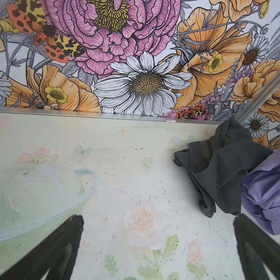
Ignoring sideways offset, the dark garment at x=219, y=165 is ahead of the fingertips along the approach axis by 12in.
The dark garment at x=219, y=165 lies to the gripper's right.
